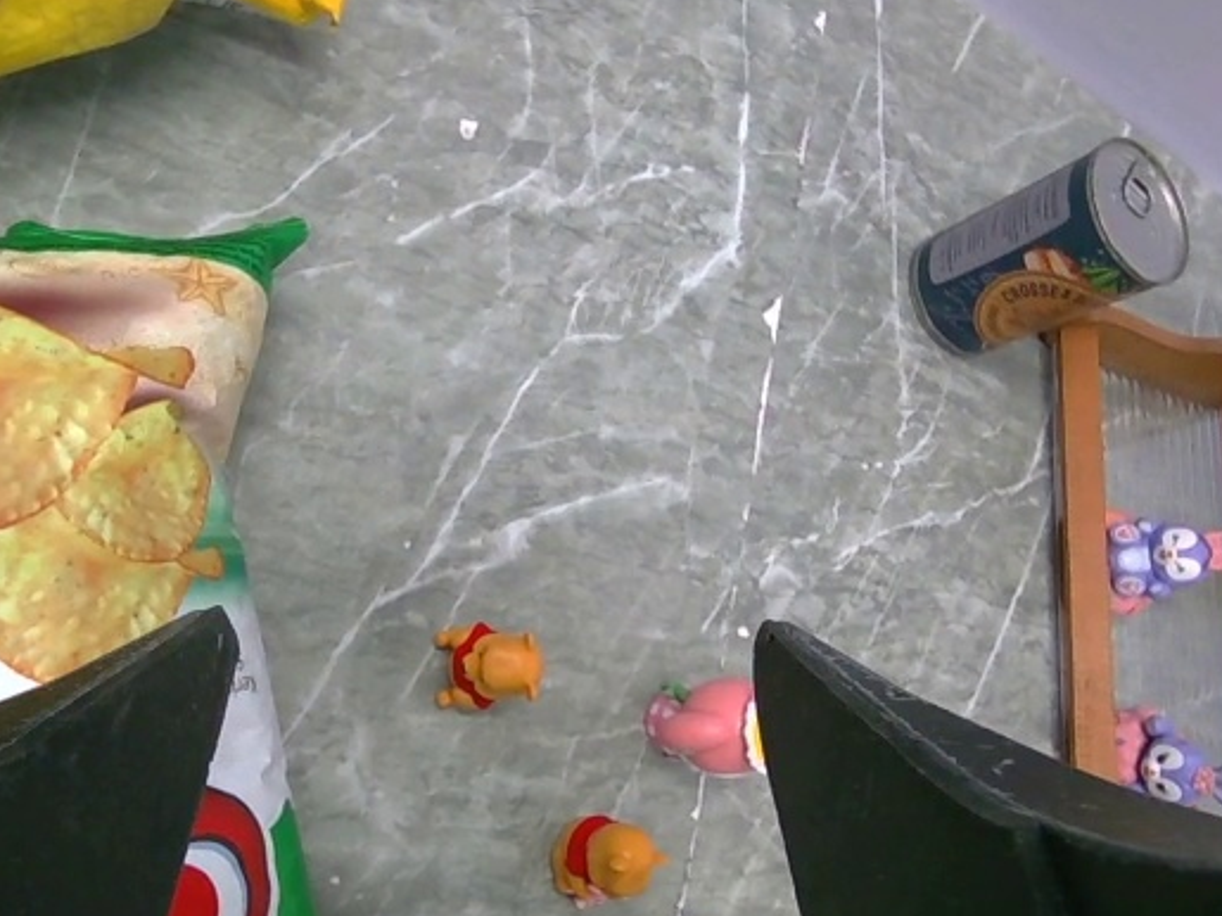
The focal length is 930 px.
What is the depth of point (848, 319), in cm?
49.2
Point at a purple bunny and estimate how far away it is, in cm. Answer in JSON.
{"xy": [1175, 770], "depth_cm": 47.2}
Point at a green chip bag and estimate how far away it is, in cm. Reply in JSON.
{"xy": [3, 414], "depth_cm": 23.0}
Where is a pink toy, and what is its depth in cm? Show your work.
Position in the image: (705, 727)
Opposite edges: (699, 686), (708, 773)
Apparent size = √((708 - 699)² + (773 - 686)²) = 87 px
Physical size ≈ 3.3 cm
Distance from the camera = focal length × physical size / apparent size = 930 × 3.3 / 87 = 35.3 cm
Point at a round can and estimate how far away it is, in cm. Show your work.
Position in the image: (1090, 236)
Opposite edges: (1022, 190), (1072, 316)
Apparent size = √((1072 - 1022)² + (316 - 190)²) = 136 px
Physical size ≈ 6.8 cm
Distance from the camera = focal length × physical size / apparent size = 930 × 6.8 / 136 = 46.5 cm
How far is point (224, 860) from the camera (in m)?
0.242
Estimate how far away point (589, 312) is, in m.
0.420
